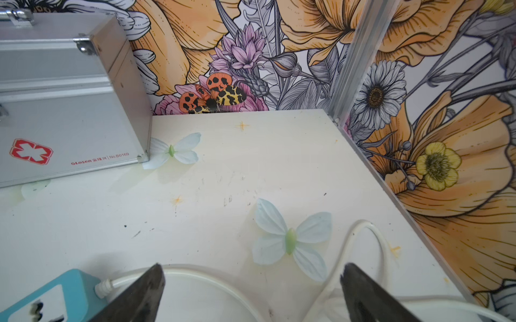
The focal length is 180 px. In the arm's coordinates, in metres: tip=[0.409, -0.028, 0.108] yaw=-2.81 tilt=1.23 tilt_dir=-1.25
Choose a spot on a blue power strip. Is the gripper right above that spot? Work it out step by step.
Blue power strip: at (67, 301)
Where the gripper would land: (250, 309)
Gap right in the image: about -0.154 m
Gap up in the image: about -0.002 m
Image right, in the arm's axes = (cos(yaw), sin(yaw)) = (cos(-2.81), sin(-2.81)) = (-0.946, -0.326)
Image up, in the arm's axes = (-sin(yaw), cos(yaw)) = (0.326, -0.946)
Move = gap right * image right + gap up * image up = -0.154 * (-0.946, -0.326) + (-0.002) * (0.326, -0.946) = (0.145, 0.052) m
Goal = tip + move = (0.409, -0.028) + (0.145, 0.052) = (0.554, 0.024) m
Distance to move = sqrt(0.145^2 + 0.052^2) = 0.154 m
Lined up (within 0.02 m)? 0.154 >= 0.02, so no
